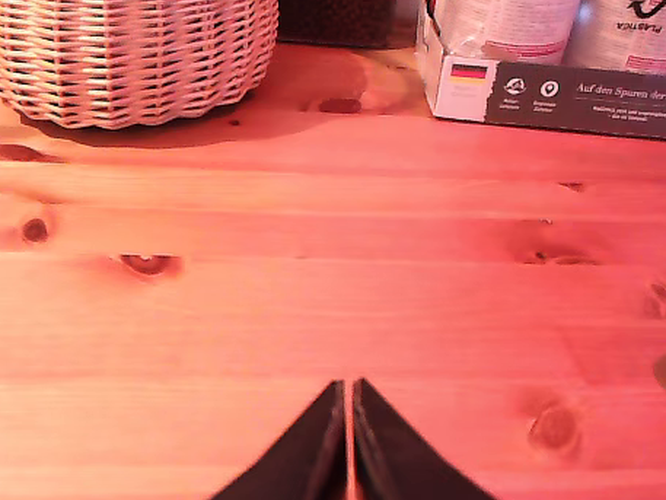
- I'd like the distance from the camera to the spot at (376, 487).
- 9.0 cm
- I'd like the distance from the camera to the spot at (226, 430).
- 26.5 cm
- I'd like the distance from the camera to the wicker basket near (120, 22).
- 37.2 cm
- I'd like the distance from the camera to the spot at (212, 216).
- 36.5 cm
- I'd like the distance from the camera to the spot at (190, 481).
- 24.6 cm
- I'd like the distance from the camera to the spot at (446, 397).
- 29.2 cm
